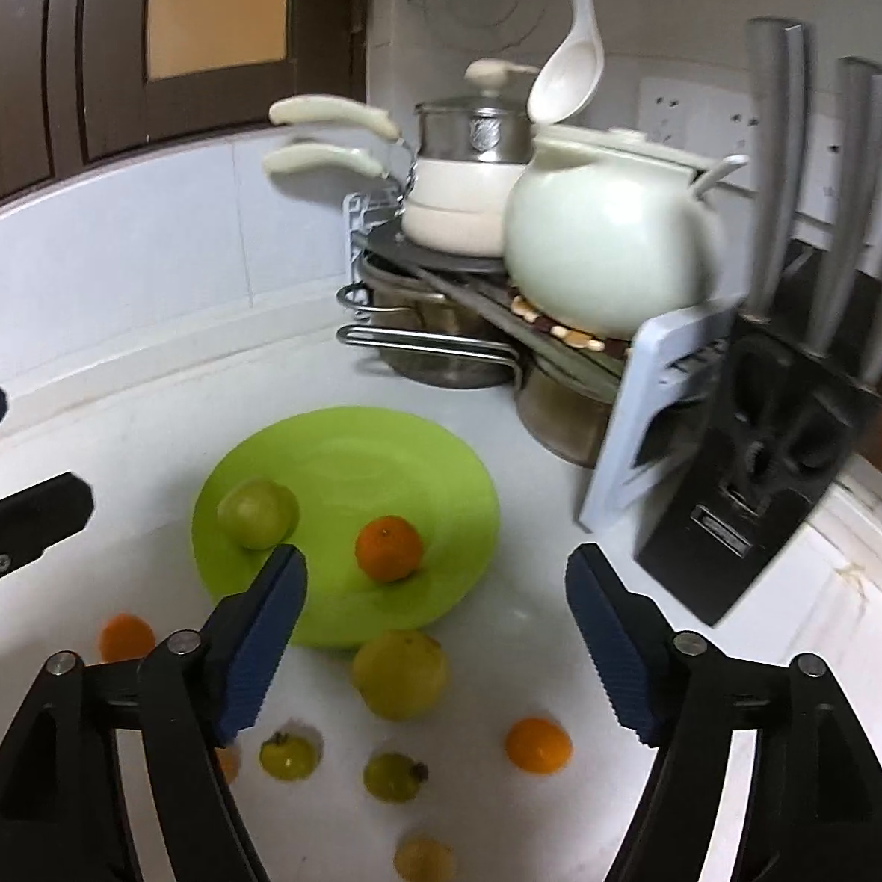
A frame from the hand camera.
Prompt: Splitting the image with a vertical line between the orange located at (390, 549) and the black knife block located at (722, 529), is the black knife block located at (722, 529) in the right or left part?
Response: right

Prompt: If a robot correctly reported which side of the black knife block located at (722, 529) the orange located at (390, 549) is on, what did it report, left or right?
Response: left

